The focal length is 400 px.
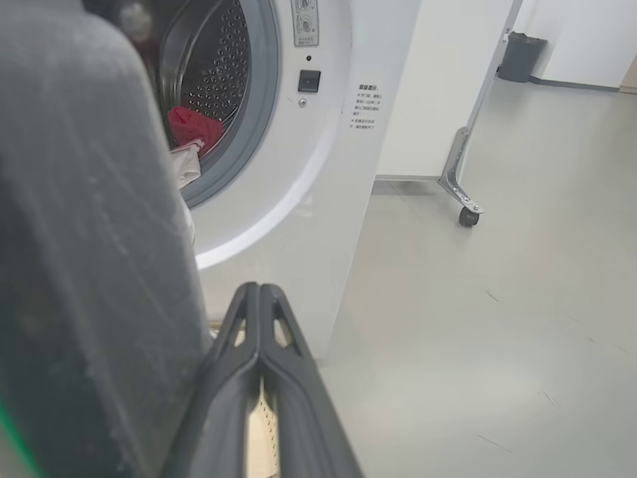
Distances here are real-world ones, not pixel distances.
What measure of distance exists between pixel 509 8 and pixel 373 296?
0.717 meters

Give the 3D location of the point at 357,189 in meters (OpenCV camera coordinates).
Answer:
(0.042, -0.054, 0.459)

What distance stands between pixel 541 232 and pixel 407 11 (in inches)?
39.64

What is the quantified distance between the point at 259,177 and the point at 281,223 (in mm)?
62

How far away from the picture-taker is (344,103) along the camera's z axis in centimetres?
41.0

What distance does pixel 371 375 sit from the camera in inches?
26.84

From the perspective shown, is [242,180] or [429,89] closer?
[242,180]

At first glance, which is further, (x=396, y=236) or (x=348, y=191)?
(x=396, y=236)

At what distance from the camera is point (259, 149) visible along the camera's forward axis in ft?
1.376

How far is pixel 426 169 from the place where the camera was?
118.5 cm

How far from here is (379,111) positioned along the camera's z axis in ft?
1.361

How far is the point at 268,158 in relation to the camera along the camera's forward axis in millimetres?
425

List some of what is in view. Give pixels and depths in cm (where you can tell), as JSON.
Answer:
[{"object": "dark bin", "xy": [521, 58], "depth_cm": 273.0}, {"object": "clothes", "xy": [194, 126]}]

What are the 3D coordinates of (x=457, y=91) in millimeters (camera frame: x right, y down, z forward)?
(341, -367, 1070)

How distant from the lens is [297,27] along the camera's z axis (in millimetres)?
363

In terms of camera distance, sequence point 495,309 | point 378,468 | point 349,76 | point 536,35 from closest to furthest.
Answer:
point 349,76 → point 378,468 → point 495,309 → point 536,35

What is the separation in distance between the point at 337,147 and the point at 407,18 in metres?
0.129

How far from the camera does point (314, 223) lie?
1.547ft
